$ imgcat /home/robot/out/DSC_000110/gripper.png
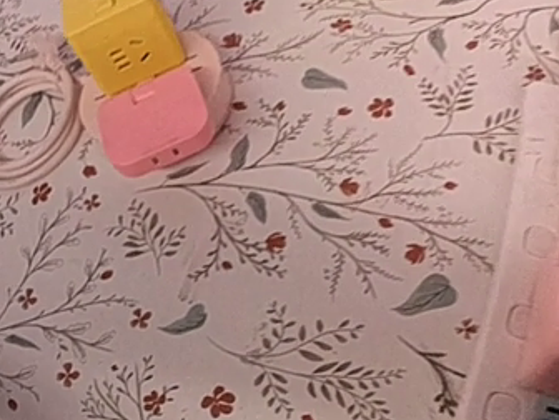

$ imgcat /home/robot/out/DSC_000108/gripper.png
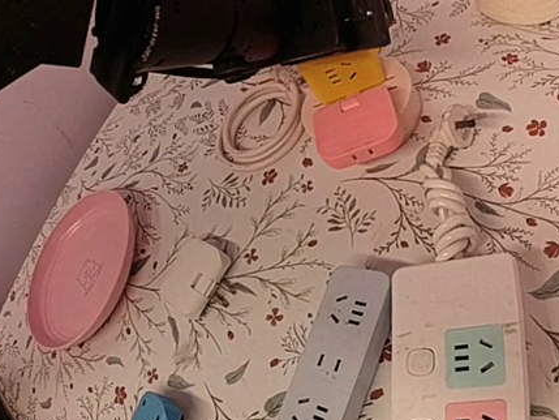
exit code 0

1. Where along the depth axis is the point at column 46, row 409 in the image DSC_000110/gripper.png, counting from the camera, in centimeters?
29.3 cm
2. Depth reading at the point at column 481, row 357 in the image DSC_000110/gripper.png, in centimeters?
23.9 cm
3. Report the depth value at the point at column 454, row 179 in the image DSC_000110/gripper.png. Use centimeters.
31.7 cm
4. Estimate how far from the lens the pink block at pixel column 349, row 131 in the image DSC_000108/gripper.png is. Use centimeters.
32.6 cm
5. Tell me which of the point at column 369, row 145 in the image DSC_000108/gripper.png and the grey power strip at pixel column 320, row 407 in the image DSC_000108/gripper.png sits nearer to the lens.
the grey power strip at pixel column 320, row 407 in the image DSC_000108/gripper.png
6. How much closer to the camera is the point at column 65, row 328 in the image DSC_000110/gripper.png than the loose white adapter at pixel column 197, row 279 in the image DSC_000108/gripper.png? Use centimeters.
5.3 cm
